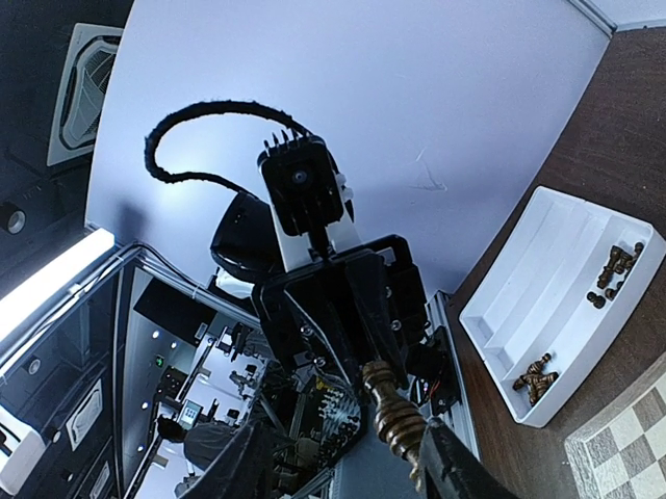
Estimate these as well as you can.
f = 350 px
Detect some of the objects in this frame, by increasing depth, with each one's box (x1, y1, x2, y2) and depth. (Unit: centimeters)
1. white plastic tray: [460, 187, 666, 427], 46.6 cm
2. ceiling air conditioner: [47, 24, 123, 166], 161.5 cm
3. ceiling air conditioner: [66, 379, 103, 451], 324.9 cm

